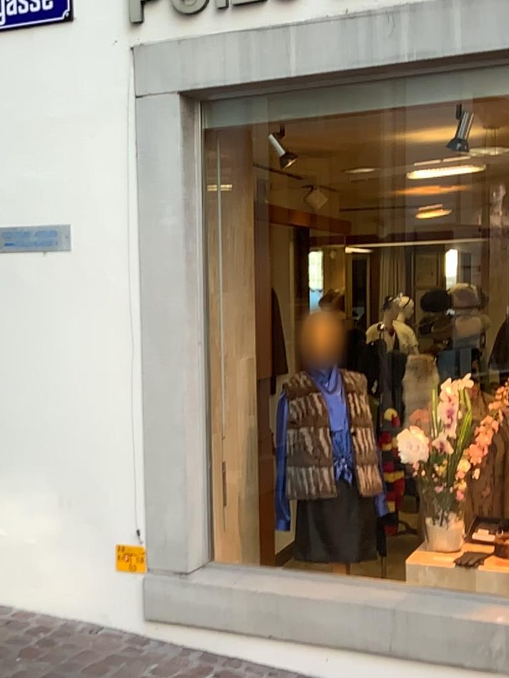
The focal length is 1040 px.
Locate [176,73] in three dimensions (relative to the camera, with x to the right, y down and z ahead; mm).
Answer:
(-301, -1019, 4005)

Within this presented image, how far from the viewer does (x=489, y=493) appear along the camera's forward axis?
447cm

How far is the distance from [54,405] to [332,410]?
1219 millimetres

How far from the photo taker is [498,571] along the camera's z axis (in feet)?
13.4

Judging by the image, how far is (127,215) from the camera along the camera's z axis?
410 cm

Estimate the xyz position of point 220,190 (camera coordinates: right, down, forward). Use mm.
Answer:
(-146, -629, 4428)

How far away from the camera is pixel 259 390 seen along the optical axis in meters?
4.75

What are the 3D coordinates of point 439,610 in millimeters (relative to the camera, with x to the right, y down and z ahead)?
(653, 957, 3680)

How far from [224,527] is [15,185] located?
1722 millimetres

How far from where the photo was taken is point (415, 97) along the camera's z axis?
382cm

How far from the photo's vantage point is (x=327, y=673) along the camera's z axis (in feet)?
12.6

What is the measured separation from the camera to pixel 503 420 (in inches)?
175

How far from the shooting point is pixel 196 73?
157 inches

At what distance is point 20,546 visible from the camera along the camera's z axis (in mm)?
4405
